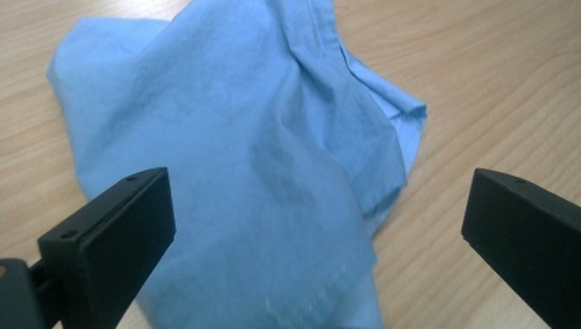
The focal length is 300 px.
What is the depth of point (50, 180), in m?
0.177
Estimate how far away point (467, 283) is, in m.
0.160
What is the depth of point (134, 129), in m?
0.165
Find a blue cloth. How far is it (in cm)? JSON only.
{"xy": [262, 156], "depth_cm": 16.1}
